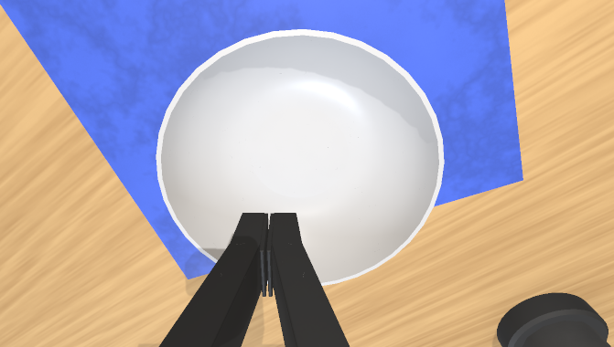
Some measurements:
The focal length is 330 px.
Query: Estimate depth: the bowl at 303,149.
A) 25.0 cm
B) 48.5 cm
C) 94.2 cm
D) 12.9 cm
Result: A) 25.0 cm
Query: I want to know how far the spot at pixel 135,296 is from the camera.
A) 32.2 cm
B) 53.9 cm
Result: A) 32.2 cm
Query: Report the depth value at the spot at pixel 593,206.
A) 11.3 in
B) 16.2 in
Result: A) 11.3 in
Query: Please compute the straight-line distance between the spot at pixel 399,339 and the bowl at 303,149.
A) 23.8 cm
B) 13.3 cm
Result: A) 23.8 cm
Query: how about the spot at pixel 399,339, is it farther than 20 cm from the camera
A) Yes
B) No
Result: A) Yes
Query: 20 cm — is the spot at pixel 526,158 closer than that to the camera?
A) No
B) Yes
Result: A) No
